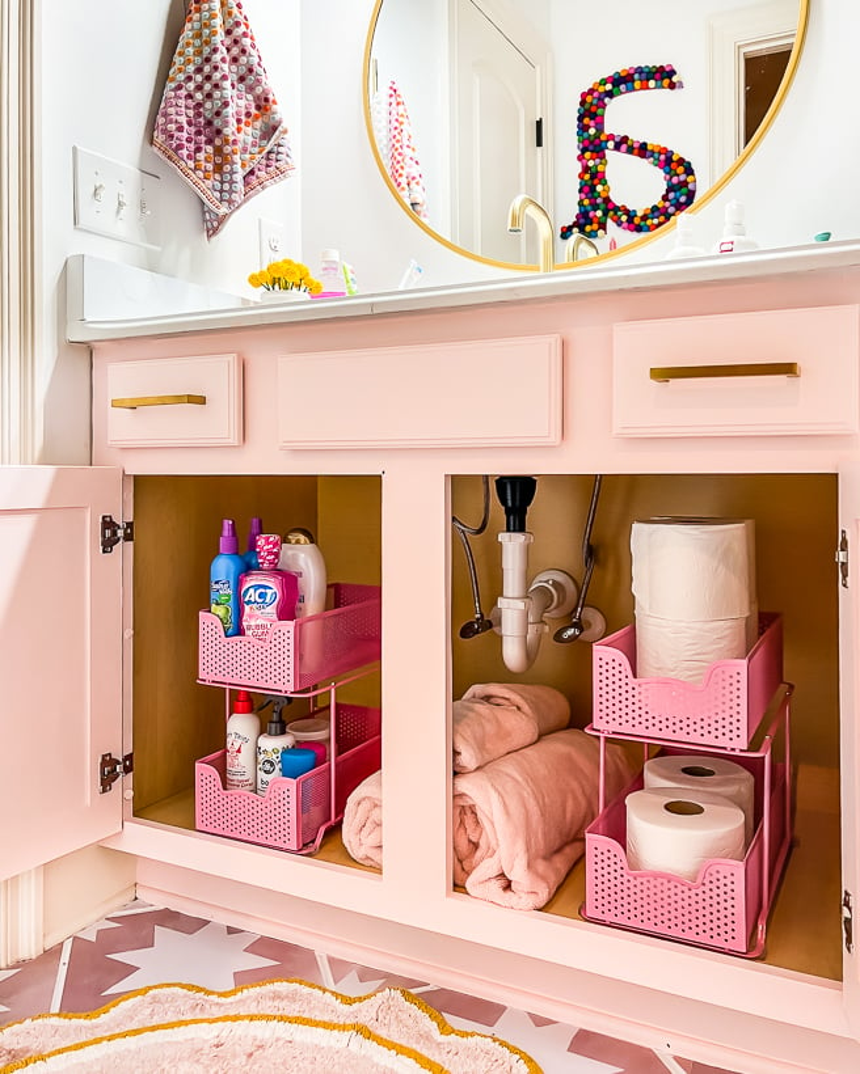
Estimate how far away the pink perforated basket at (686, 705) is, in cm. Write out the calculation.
Edges: (591, 682), (783, 682)
True size ≈ 23.4 cm
Size in pixels = 783 − 591 = 192 px
Focal length ≈ 900 px
Distance = focal length × true size ÷ size in pixels = 900 × 23.4 ÷ 192 = 109.7 cm
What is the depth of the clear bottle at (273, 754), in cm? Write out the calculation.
Edges: (280, 705), (260, 795)
True size ≈ 15.0 cm
Size in pixels = √((280 − 260)² + (795 − 705)²) = 92 px
Distance = focal length × true size ÷ size in pixels = 900 × 15.0 ÷ 92 = 146.7 cm
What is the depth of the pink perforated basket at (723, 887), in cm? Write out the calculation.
Edges: (786, 686), (587, 921)
True size ≈ 37.9 cm
Size in pixels = √((786 − 587)² + (921 − 686)²) = 308 px
Distance = focal length × true size ÷ size in pixels = 900 × 37.9 ÷ 308 = 110.7 cm
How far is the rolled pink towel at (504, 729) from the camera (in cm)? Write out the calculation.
Edges: (452, 755), (568, 702)
True size ≈ 20.1 cm
Size in pixels = √((568 − 452)² + (755 − 702)²) = 128 px
Distance = focal length × true size ÷ size in pixels = 900 × 20.1 ÷ 128 = 141.3 cm
